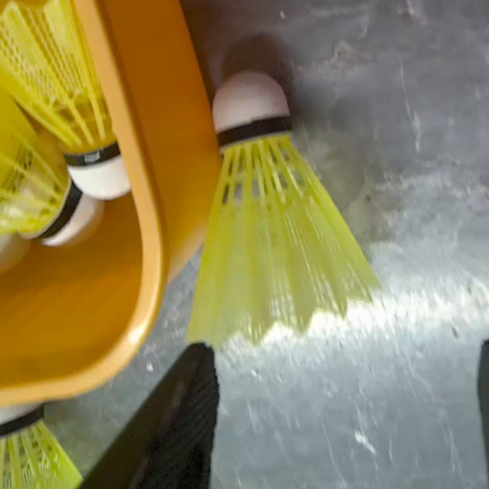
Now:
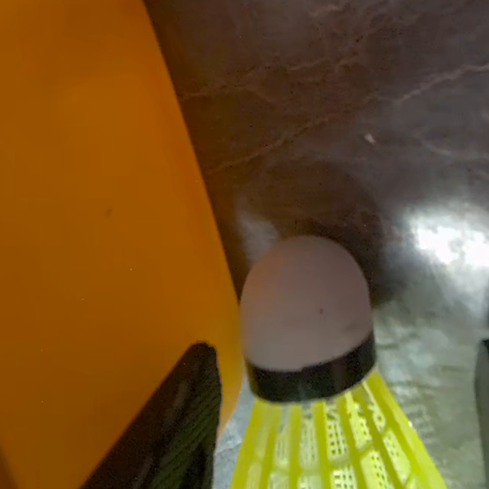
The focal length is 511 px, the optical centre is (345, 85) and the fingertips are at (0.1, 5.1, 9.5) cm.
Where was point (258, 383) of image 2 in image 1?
[223, 138]
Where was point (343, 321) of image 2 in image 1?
[273, 97]
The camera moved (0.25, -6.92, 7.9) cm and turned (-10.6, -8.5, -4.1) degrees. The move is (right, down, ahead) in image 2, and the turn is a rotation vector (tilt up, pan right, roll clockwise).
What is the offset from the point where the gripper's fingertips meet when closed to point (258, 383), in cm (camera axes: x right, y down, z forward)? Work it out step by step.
Match in image 1: (223, 138)
Lens distortion: small
Without the rotation = (223, 138) rotated by (10.6, 8.5, 4.1) degrees = (301, 37)
Disparity in y = 37 - 383 = -346 px
Pixels from centre = 37 - 85 = -48 px
Depth = (focal length * move down - pixels from centre * move ahead) / disparity = (511 * (-6.92) - (-48) * 7.9) / (-346) = (-3536.12 - (-379.2)) / (-346) = -3156.92 / (-346) = 9.1 cm
Right of the camera ≈ -1.6 cm
Down from the camera ≈ 5.0 cm
From the fingertips = (right, down, depth) - fingertips = (-1.6, 5.0, 9.1) - (0.1, 5.1, 9.5) = (-1.7, -0.1, -0.4) cm
Between the fingers? yes
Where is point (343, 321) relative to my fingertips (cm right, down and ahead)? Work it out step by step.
Match in image 1: (273, 97)
Lens distortion: small
Without the rotation = (273, 97) rotated by (10.6, 8.5, 4.1) degrees = (352, -1)
Disparity in y = -1 - 321 = -322 px
Pixels from centre = -1 - 85 = -86 px
Depth = (focal length * move down - pixels from centre * move ahead) / disparity = (511 * (-6.92) - (-86) * 7.9) / (-322) = (-3536.12 - (-679.4)) / (-322) = -2856.72 / (-322) = 8.9 cm
Right of the camera ≈ 0.0 cm
Down from the camera ≈ 3.8 cm
From the fingertips = (right, down, depth) - fingertips = (0.0, 3.8, 8.9) - (0.1, 5.1, 9.5) = (-0.1, -1.3, -0.6) cm
Between the fingers? maybe
